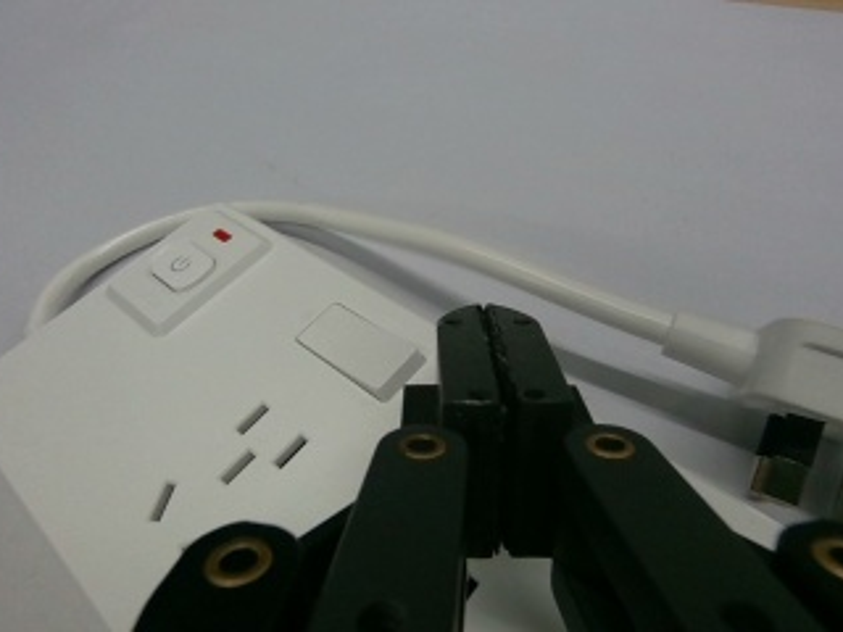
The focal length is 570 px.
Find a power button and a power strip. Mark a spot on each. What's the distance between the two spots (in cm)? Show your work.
Power button: at (180, 262), depth ≈ 15.3 cm
Power strip: at (188, 412), depth ≈ 12.4 cm
Gap across the image ≈ 3.8 cm
Depth gap = 15.3 - 12.4 = 2.9 cm
Distance = sqrt(gap across the image^2 + depth gap^2) = sqrt(3.8^2 + 2.9^2) = 4.8 cm
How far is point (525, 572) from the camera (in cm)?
7.8
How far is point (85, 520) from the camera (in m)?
0.111
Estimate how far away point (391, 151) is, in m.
0.218
